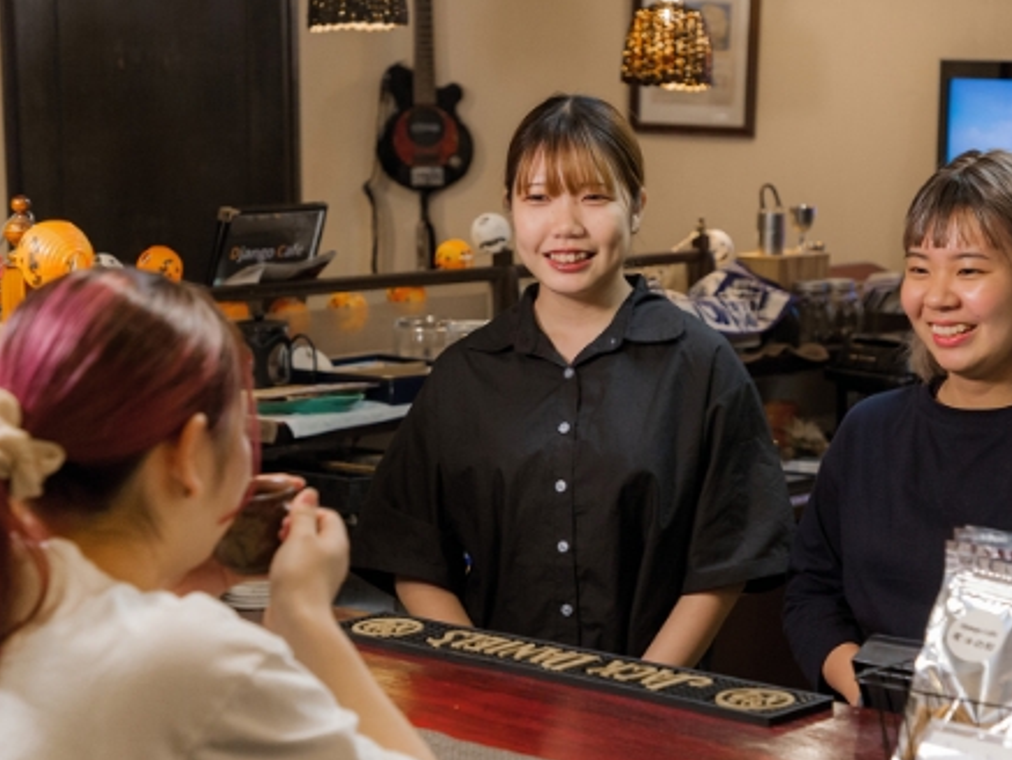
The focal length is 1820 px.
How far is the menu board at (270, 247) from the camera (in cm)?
396.1
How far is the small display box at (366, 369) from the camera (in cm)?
403.5
